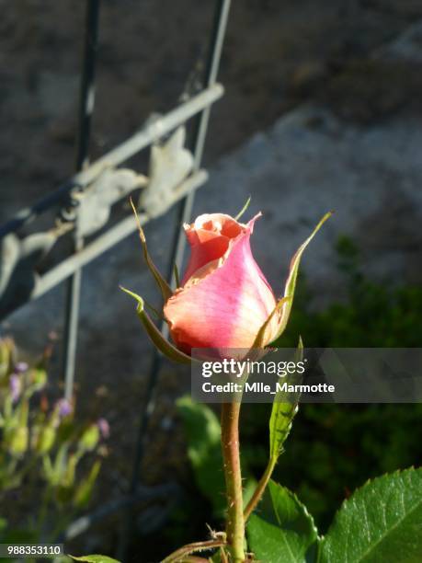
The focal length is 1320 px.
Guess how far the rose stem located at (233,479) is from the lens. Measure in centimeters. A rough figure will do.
That's 39 centimeters.
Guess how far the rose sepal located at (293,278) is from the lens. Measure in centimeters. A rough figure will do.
That's 42 centimeters.
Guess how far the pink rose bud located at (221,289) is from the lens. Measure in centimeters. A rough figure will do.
That's 39 centimeters.
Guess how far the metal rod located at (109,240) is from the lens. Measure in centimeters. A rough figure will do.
That's 85 centimeters.
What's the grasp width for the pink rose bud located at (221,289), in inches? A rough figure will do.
It measures about 1 inch.
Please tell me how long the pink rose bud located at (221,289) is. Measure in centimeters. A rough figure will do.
About 4 centimeters, I think.
